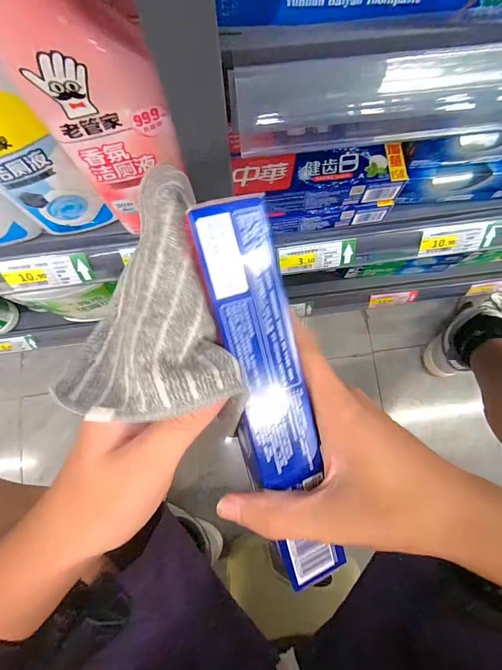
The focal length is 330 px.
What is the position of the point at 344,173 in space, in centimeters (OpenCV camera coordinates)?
(9.4, -16.3, 33.6)

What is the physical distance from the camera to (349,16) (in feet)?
0.57

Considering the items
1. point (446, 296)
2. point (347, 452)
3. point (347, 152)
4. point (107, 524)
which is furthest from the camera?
point (446, 296)

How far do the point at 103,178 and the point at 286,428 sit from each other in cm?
22.9

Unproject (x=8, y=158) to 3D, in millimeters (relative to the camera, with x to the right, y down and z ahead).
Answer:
(-176, -127, 242)

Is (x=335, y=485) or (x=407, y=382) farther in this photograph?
(x=407, y=382)

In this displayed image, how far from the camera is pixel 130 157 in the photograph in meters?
0.24

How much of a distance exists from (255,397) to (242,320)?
0.04 metres

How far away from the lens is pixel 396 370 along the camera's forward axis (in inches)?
28.78

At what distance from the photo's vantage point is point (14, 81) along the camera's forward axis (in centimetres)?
18.2

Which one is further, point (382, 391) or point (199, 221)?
point (382, 391)

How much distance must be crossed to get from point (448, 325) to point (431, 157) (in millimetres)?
456

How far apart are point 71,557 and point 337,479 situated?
141 millimetres

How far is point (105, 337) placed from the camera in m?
0.17

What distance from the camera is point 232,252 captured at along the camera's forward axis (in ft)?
0.53

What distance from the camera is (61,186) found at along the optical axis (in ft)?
0.92

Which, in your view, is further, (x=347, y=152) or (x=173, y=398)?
(x=347, y=152)

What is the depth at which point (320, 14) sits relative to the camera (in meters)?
0.17

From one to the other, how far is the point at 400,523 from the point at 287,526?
0.186 ft

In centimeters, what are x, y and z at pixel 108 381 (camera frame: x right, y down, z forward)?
(-6.8, 2.2, 16.0)

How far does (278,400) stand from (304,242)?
26.8 cm

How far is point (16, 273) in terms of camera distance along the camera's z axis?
1.156 feet

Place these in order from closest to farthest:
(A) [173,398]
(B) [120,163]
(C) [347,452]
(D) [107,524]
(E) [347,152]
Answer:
1. (A) [173,398]
2. (D) [107,524]
3. (C) [347,452]
4. (B) [120,163]
5. (E) [347,152]
